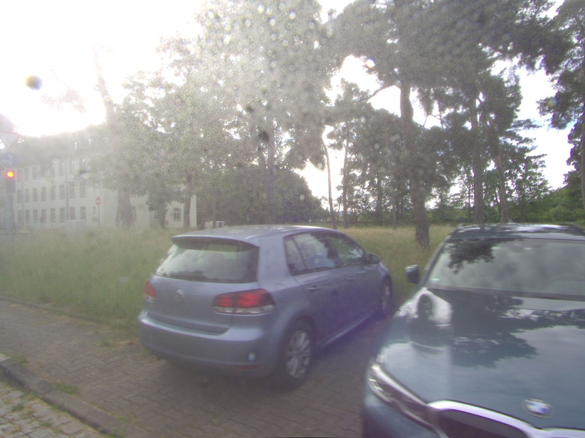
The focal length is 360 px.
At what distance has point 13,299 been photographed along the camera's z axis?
6.89 meters

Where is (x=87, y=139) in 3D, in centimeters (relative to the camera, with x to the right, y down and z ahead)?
(-1053, -397, 1900)

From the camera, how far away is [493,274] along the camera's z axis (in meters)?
3.76

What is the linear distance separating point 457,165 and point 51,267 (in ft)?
28.5

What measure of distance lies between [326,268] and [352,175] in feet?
171

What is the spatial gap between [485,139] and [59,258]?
11.1 metres

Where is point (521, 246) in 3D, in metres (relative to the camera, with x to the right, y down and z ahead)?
(1.96, 0.23, 3.00)

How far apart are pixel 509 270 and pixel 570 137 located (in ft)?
160

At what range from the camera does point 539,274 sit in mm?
3512

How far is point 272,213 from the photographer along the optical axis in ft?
73.9

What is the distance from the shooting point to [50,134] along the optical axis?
718 inches

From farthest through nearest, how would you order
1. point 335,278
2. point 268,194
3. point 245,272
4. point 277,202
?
point 277,202 > point 268,194 > point 335,278 > point 245,272

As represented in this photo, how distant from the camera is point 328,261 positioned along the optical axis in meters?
4.12

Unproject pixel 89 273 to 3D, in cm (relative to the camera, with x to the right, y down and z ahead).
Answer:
(-366, 94, 659)

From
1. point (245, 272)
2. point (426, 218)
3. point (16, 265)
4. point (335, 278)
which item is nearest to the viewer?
point (245, 272)

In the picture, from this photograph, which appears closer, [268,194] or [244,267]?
[244,267]

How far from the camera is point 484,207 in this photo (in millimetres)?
20568

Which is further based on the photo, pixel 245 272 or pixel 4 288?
pixel 4 288

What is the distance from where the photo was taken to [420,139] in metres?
7.75

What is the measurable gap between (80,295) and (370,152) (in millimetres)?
50679

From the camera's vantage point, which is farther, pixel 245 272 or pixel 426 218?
pixel 426 218

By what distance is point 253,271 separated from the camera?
309cm

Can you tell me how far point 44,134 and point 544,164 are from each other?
165 ft
